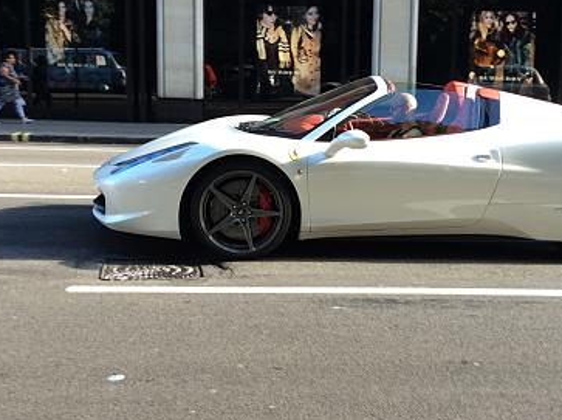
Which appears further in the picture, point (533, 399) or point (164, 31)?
point (164, 31)

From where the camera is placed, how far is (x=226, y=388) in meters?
4.24

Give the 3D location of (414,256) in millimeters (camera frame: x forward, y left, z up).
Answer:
(6819, -1023, -357)

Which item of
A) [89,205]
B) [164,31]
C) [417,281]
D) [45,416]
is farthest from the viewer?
[164,31]

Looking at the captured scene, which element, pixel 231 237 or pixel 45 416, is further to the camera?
pixel 231 237

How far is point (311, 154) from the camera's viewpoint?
6.45m

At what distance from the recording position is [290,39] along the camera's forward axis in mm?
19484

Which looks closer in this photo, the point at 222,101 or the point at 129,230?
the point at 129,230

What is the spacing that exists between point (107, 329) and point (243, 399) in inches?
49.4

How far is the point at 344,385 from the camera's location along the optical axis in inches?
168

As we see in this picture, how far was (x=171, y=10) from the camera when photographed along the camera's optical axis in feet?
62.6

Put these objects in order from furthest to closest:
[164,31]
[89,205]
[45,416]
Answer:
[164,31] > [89,205] > [45,416]

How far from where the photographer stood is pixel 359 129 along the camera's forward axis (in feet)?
21.8

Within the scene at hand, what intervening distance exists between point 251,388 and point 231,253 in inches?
92.8

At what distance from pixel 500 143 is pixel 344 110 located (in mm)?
1185

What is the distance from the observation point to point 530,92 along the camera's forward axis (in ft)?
63.5

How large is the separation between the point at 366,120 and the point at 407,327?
208 centimetres

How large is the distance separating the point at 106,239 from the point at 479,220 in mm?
2964

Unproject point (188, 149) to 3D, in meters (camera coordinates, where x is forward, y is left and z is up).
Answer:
(6.54, 0.68, 0.44)

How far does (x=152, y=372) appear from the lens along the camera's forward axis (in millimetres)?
4422

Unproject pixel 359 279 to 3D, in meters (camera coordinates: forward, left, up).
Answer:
(6.10, -0.54, -0.48)

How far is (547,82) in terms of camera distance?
19517mm

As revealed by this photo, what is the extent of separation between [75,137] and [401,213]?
11291mm
